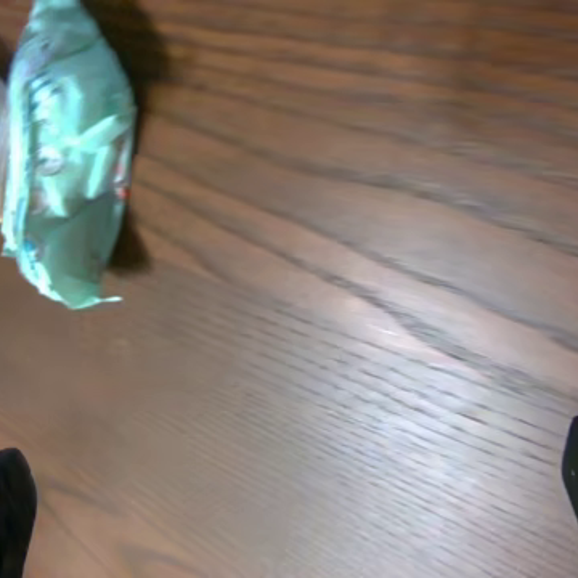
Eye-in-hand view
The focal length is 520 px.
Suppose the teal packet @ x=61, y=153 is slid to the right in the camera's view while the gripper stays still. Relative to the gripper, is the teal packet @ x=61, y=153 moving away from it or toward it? Toward it
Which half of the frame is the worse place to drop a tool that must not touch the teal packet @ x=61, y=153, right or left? Left
